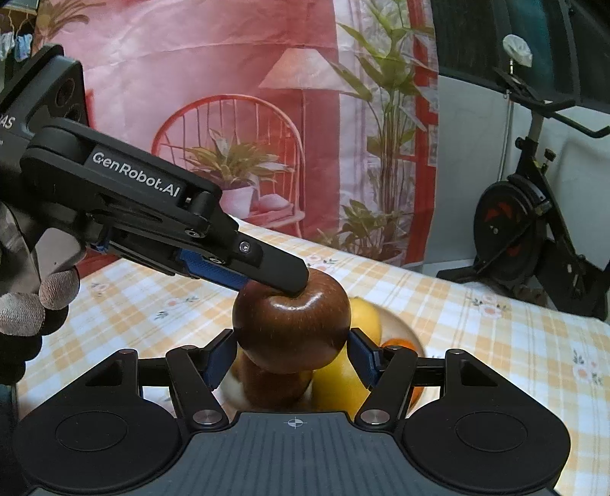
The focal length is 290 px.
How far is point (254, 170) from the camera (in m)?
0.71
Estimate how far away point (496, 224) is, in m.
1.04
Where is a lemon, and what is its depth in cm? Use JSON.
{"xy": [365, 317], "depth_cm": 24.5}
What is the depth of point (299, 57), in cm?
59.0
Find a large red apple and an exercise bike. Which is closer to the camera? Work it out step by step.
Large red apple: pixel (286, 334), depth ≈ 11.9 cm
Exercise bike: pixel (513, 214), depth ≈ 91.0 cm
Depths: 11.9 < 91.0
Closer: large red apple
